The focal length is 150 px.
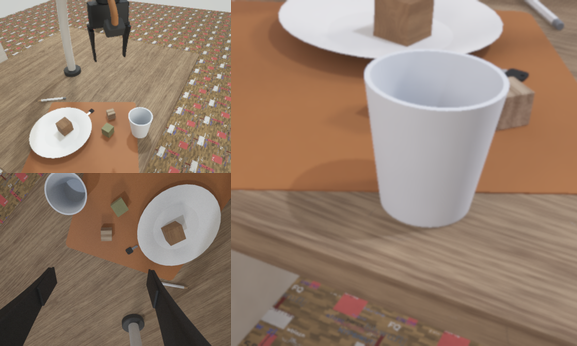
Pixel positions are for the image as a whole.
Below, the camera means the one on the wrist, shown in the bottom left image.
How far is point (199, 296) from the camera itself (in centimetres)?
54.7

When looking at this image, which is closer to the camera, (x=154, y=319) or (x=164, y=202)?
(x=164, y=202)

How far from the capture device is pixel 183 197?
37.1 centimetres

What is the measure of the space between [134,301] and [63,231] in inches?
13.53

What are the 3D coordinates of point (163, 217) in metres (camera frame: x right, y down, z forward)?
(0.129, -0.114, 0.399)

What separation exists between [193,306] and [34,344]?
2.267 feet

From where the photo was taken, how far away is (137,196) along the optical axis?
1.233 ft

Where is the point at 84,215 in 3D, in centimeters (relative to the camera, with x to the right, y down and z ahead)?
(-8.3, -11.8, 39.4)

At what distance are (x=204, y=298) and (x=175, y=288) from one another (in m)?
0.131

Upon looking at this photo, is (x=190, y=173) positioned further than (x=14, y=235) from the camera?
No

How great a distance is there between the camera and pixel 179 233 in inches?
14.88

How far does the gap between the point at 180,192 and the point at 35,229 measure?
39.1 centimetres

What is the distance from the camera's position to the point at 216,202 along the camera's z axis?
0.368m

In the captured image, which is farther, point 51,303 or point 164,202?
point 51,303

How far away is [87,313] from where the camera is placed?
570mm

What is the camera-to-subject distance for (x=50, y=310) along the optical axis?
55.6 centimetres

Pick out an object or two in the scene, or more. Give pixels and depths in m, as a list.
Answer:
- pencil [174,285]: 0.509 m
- plate [185,212]: 0.395 m
- key [131,249]: 0.443 m
- block [119,207]: 0.356 m
- cube [106,234]: 0.390 m
- cup [65,192]: 0.363 m

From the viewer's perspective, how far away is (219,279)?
51.4cm
